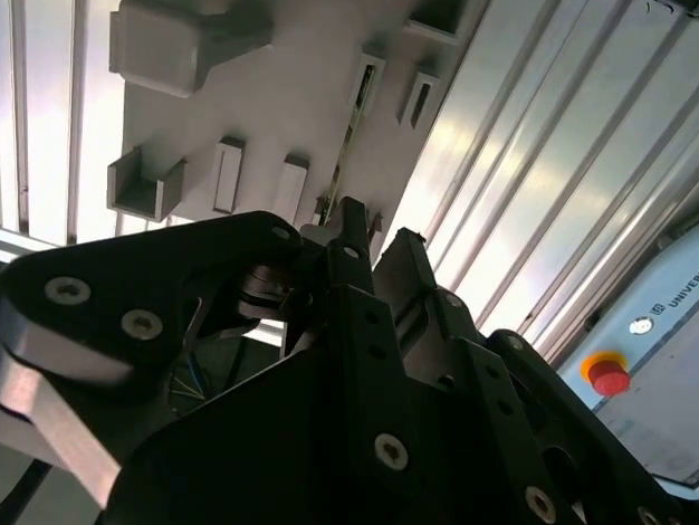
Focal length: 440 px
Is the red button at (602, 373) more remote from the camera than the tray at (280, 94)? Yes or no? yes
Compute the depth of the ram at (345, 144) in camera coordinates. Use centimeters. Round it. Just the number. 31
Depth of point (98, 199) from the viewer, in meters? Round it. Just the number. 0.35
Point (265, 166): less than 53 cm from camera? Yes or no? yes
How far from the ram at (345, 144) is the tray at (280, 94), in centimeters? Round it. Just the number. 5
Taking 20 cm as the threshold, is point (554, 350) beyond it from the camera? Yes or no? yes
